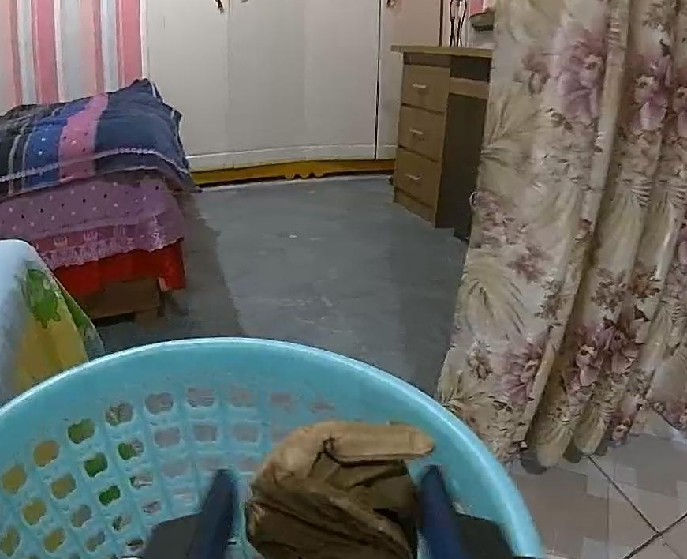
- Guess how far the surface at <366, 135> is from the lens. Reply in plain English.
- Estimated at 2.65 meters.
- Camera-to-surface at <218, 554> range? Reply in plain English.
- The surface at <218, 554> sits about 0.08 meters away.
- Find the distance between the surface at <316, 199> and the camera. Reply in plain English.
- The camera is 2.25 meters from the surface at <316, 199>.
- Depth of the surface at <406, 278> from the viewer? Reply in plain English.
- Somewhere near 1.53 meters.
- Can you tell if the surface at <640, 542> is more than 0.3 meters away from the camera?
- yes
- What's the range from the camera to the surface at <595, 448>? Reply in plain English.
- I'd estimate 0.76 meters.
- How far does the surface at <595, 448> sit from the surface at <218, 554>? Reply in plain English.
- Looks like 0.87 meters.
